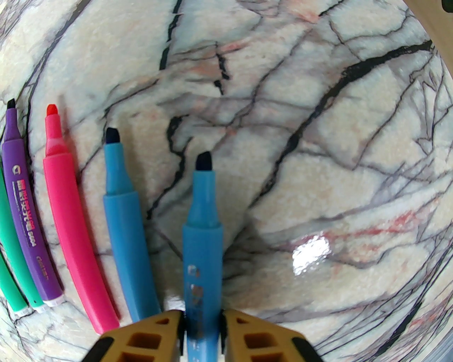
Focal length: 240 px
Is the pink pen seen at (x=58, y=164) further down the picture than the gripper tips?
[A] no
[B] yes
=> A
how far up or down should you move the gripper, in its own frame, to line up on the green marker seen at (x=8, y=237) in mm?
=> up: 8 mm
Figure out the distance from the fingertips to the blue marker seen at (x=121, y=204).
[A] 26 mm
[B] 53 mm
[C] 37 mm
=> B
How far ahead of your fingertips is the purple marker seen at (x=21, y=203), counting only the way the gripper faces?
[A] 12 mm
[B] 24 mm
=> B
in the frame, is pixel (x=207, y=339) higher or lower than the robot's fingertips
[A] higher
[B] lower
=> B
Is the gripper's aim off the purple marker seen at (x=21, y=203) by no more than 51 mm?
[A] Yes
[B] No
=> B
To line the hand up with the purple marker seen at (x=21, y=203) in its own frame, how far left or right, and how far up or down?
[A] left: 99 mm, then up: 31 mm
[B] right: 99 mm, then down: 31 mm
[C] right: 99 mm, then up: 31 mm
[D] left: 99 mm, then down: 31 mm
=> A
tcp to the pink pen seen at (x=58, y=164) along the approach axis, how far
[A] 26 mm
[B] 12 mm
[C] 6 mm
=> A
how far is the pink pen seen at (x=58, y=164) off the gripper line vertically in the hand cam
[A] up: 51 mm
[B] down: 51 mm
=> A
